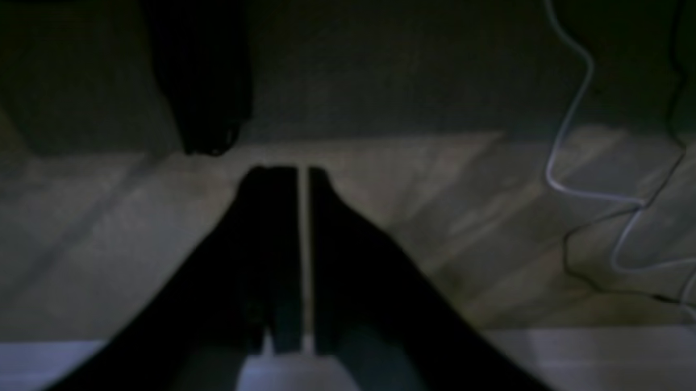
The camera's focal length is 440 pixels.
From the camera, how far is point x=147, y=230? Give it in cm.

The depth is 77.4 cm.

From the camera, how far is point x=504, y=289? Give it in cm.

The depth is 101.1 cm.

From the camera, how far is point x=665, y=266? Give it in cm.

The depth is 100.3 cm.

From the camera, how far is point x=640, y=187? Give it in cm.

The depth is 82.3 cm.

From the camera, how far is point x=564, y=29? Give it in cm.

The depth is 60.6 cm.

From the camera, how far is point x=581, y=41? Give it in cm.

The depth is 62.0 cm.

